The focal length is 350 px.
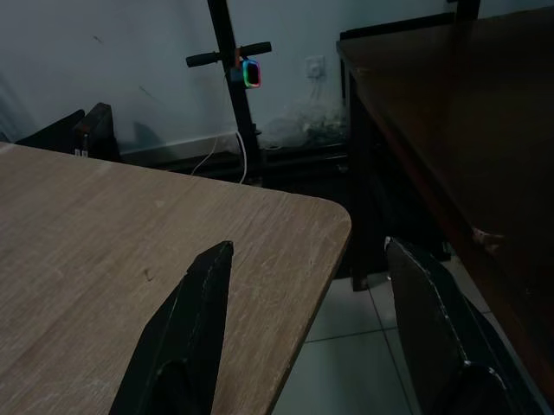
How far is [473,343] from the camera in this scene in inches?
2.69

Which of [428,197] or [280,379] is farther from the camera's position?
[428,197]

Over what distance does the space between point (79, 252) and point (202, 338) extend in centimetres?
23.3

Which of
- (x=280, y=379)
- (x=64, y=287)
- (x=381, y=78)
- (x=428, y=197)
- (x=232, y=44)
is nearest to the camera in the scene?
(x=280, y=379)

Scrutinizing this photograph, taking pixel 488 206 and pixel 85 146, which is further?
pixel 85 146

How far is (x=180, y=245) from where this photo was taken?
0.832ft

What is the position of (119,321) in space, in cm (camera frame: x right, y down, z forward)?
(-9.4, 6.6, 21.0)

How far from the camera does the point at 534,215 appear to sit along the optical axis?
24.3cm

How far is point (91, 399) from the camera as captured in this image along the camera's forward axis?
0.18 metres

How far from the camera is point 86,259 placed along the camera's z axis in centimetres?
25.8

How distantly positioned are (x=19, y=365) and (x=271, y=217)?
0.17 meters

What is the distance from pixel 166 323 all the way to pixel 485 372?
0.201ft

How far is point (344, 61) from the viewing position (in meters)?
0.60

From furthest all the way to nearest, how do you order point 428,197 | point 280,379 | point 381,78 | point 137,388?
point 381,78 → point 428,197 → point 280,379 → point 137,388

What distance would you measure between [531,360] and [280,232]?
0.531 ft

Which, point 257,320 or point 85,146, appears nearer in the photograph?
point 257,320

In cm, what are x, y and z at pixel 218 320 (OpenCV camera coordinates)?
(-1.5, 2.8, 8.9)

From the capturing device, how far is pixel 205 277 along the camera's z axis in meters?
0.09

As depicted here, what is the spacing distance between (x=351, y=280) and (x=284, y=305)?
2.930 feet

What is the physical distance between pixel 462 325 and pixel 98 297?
0.22 metres

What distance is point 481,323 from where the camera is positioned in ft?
0.24

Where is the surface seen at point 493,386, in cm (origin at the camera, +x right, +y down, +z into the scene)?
(3.7, 3.1, 6.3)

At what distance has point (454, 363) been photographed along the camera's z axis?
0.225 feet
